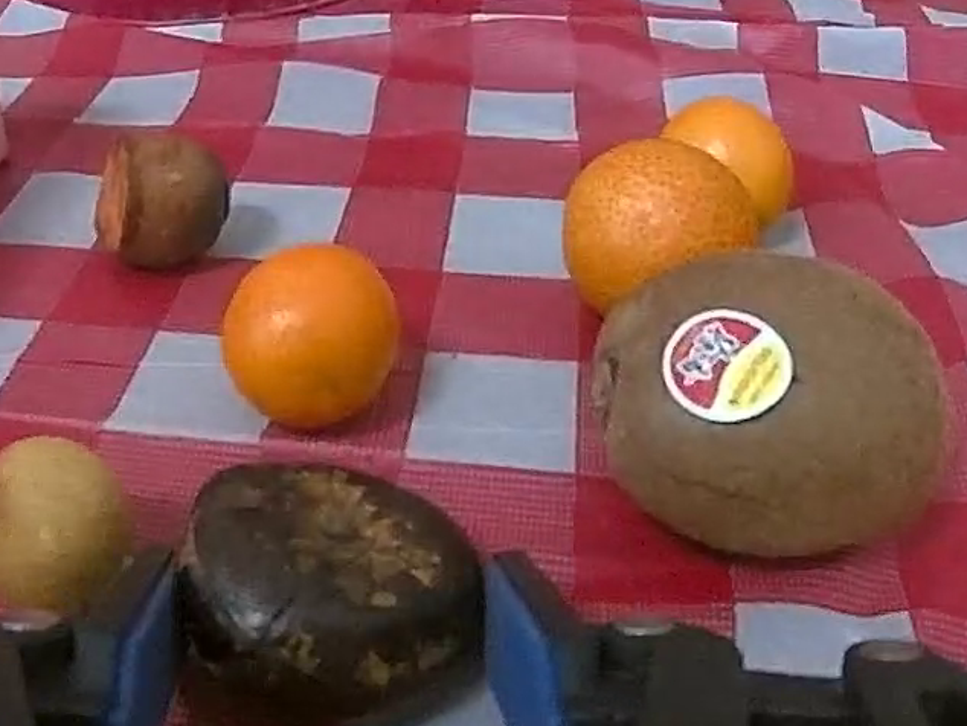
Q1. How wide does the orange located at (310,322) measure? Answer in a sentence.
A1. The physical width of the orange located at (310,322) comes out to 3.1 cm.

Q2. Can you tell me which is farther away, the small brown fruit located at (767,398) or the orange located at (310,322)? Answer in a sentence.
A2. Of the small brown fruit located at (767,398) and the orange located at (310,322), the more remote from the camera is the orange.

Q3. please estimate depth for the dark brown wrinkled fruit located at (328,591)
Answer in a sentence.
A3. Along the camera's viewing axis, the dark brown wrinkled fruit located at (328,591) is 12.5 cm out.

